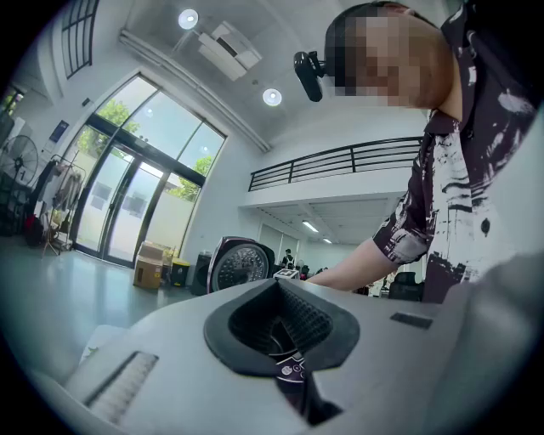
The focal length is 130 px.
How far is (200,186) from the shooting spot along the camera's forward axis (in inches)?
128.96

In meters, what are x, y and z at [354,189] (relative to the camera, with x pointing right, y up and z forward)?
(1.445, 0.485, 2.065)

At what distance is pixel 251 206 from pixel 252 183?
3.380 ft

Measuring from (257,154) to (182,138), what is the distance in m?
2.698

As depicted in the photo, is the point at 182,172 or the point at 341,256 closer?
the point at 182,172

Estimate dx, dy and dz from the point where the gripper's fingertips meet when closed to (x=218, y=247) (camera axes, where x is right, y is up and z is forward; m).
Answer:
(-0.179, -0.045, 0.262)

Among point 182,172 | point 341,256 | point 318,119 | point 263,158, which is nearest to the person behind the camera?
point 182,172

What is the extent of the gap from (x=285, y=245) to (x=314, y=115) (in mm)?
5509

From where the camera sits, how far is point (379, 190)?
177.9 centimetres

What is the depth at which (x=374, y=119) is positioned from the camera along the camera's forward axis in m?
2.323

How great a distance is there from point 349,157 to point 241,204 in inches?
126.05

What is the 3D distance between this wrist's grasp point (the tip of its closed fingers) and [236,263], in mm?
356

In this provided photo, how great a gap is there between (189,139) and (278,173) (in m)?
2.797

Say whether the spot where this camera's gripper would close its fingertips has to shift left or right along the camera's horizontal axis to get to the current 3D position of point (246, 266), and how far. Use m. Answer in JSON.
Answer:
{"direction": "left", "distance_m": 0.109}

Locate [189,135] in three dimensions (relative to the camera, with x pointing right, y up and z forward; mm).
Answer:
(-2403, 2320, 2949)

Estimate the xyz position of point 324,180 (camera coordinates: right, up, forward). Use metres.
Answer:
(1.038, 0.728, 2.480)

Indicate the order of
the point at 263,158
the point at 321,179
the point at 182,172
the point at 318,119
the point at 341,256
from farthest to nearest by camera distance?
the point at 341,256 → the point at 263,158 → the point at 318,119 → the point at 182,172 → the point at 321,179

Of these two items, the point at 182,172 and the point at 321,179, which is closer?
the point at 321,179

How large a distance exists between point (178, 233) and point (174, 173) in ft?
5.050

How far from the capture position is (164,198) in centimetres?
257.1

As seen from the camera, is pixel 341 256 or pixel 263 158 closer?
pixel 263 158

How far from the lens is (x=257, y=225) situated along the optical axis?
4.661 m

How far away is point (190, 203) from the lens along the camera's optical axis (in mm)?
3114

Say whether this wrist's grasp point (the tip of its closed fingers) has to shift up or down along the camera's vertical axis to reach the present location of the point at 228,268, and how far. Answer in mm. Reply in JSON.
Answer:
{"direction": "down", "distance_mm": 120}

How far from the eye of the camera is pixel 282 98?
10.858 ft

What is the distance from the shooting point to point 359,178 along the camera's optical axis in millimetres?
2051

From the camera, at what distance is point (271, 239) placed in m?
5.442
